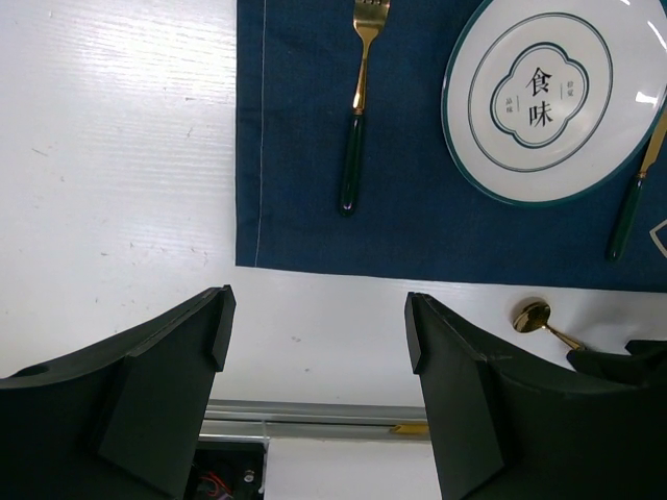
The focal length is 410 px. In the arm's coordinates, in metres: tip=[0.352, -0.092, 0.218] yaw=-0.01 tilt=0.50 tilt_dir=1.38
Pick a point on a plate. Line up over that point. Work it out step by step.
Plate: at (554, 85)
Spot straight below the gripper: (303, 180)
Offset right in the image ≈ 0.199 m
Offset up in the image ≈ 0.074 m
Image right, in the arm's axes = (cos(yaw), sin(yaw)) = (cos(-0.01), sin(-0.01)) = (1.000, -0.010)
Image up, in the arm's axes = (-sin(yaw), cos(yaw)) = (0.010, 1.000)
Move = offset right × image right + offset up × image up = 0.199 × (1.000, -0.010) + 0.074 × (0.010, 1.000) = (0.200, 0.072) m
Target = tip + move = (0.352, -0.092) + (0.200, 0.072) = (0.552, -0.020) m
Length of the move = √(0.200² + 0.072²) = 0.213 m
Already lined up (within 0.02 m)? 0.213 ≥ 0.02, so no
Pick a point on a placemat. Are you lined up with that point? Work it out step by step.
Placemat: at (422, 224)
Spot straight below the gripper: (303, 180)
Offset right in the image ≈ 0.104 m
Offset up in the image ≈ -0.041 m
Image right, in the arm's axes = (cos(yaw), sin(yaw)) = (cos(-0.01), sin(-0.01)) = (1.000, -0.010)
Image up, in the arm's axes = (-sin(yaw), cos(yaw)) = (0.010, 1.000)
Move = offset right × image right + offset up × image up = 0.104 × (1.000, -0.010) + (-0.041) × (0.010, 1.000) = (0.104, -0.042) m
Target = tip + move = (0.352, -0.092) + (0.104, -0.042) = (0.456, -0.134) m
Length of the move = √(0.104² + (-0.042)²) = 0.112 m
Lined up (within 0.02 m)? 0.112 ≥ 0.02, so no
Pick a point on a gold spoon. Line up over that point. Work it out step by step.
Gold spoon: at (534, 318)
Spot straight below the gripper: (303, 180)
Offset right in the image ≈ 0.227 m
Offset up in the image ≈ -0.143 m
Image right, in the arm's axes = (cos(yaw), sin(yaw)) = (cos(-0.01), sin(-0.01)) = (1.000, -0.010)
Image up, in the arm's axes = (-sin(yaw), cos(yaw)) = (0.010, 1.000)
Move = offset right × image right + offset up × image up = 0.227 × (1.000, -0.010) + (-0.143) × (0.010, 1.000) = (0.226, -0.145) m
Target = tip + move = (0.352, -0.092) + (0.226, -0.145) = (0.578, -0.237) m
Length of the move = √(0.226² + (-0.145)²) = 0.269 m
Already lined up (within 0.02 m)? 0.269 ≥ 0.02, so no
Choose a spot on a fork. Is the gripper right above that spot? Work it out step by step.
Fork: at (365, 15)
Spot straight below the gripper: (303, 180)
Offset right in the image ≈ 0.047 m
Offset up in the image ≈ 0.119 m
Image right, in the arm's axes = (cos(yaw), sin(yaw)) = (cos(-0.01), sin(-0.01)) = (1.000, -0.010)
Image up, in the arm's axes = (-sin(yaw), cos(yaw)) = (0.010, 1.000)
Move = offset right × image right + offset up × image up = 0.047 × (1.000, -0.010) + 0.119 × (0.010, 1.000) = (0.048, 0.119) m
Target = tip + move = (0.352, -0.092) + (0.048, 0.119) = (0.400, 0.027) m
Length of the move = √(0.048² + 0.119²) = 0.128 m
Lined up (within 0.02 m)? 0.128 ≥ 0.02, so no
